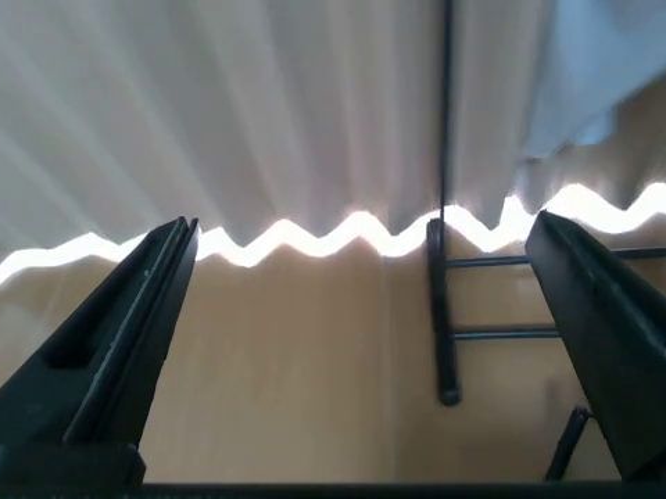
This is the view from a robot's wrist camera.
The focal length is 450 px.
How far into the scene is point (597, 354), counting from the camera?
Approximately 155 mm.

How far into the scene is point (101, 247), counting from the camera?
Approximately 1075 mm.

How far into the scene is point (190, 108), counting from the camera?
Approximately 747 mm.

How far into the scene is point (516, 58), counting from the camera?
Approximately 660 mm.

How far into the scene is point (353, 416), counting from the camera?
Approximately 784 mm.

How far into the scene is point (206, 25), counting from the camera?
Approximately 637 mm.

